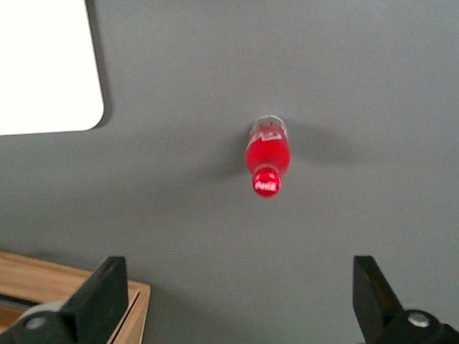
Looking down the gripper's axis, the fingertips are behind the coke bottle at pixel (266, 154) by 0.259 m.
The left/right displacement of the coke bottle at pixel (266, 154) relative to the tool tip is 0.015 m right.
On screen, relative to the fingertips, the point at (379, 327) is lower.
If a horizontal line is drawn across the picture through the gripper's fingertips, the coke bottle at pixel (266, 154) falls above it.
